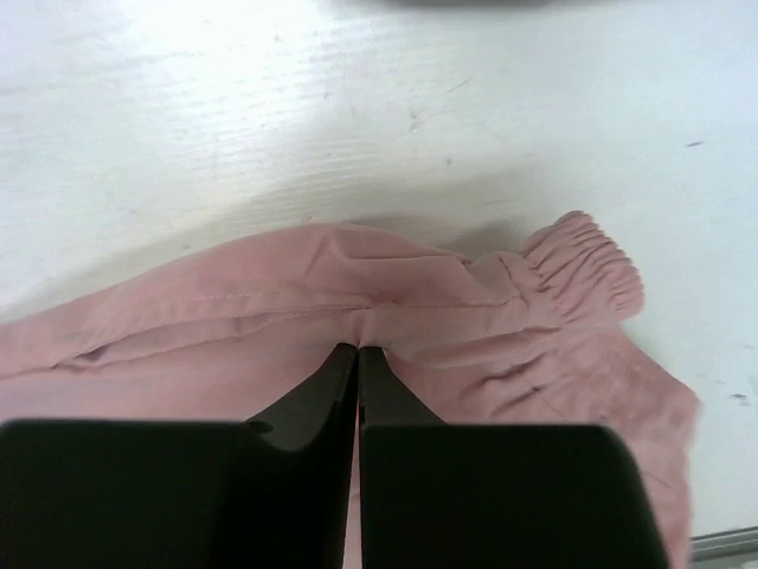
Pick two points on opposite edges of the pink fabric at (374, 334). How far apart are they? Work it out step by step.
Physical span ≈ 26.0 cm
Edge pixels: (130, 281), (696, 405)
Apparent span = √((696 - 130)² + (405 - 281)²) = 579 px
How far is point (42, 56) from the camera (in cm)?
19.4
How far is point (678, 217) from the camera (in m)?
0.243
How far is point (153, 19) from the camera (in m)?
0.191
